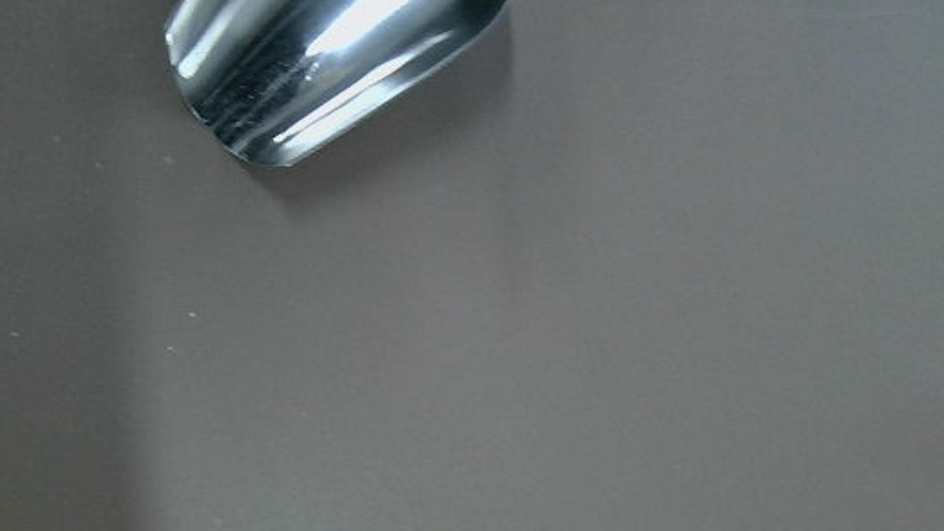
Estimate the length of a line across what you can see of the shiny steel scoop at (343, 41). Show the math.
Actual size ≈ 11.5 cm
Opposite edges: (167, 41), (471, 41)
Size in pixels = 471 - 167 = 304 px
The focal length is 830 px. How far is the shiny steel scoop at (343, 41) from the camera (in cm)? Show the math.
Depth = focal length * actual size / size in pixels = 830 * 11.5 / 304 = 31.4 cm
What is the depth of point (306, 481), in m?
0.35
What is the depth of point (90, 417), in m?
0.34
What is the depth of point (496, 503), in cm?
35.6
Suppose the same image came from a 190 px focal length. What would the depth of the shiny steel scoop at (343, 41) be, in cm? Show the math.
Depth = focal length * actual size / size in pixels = 190 * 11.5 / 304 = 7.2 cm
